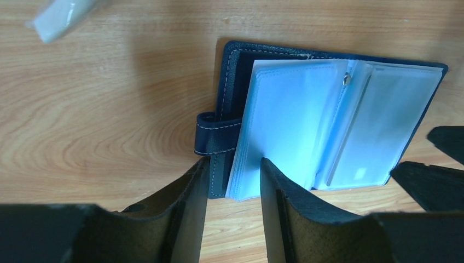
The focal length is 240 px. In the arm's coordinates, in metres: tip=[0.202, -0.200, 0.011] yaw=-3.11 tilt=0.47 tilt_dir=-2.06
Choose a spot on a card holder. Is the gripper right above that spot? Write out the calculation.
Card holder: at (218, 123)
Going straight down, the gripper lands at: (234, 161)
Error right in the picture ≈ -0.011 m
Error up in the picture ≈ 0.031 m
Picture right, in the arm's axes = (cos(yaw), sin(yaw)) = (cos(-3.11), sin(-3.11)) = (-1.000, -0.032)
Picture up, in the arm's axes = (-sin(yaw), cos(yaw)) = (0.032, -1.000)
Move = error right · picture right + error up · picture up = -0.011 · (-1.000, -0.032) + 0.031 · (0.032, -1.000) = (0.012, -0.031) m
New position = tip + move = (0.202, -0.200) + (0.012, -0.031) = (0.214, -0.231) m
Distance to move = √(0.012² + (-0.031)²) = 0.033 m
Lined up (within 0.02 m)? 0.033 ≥ 0.02, so no
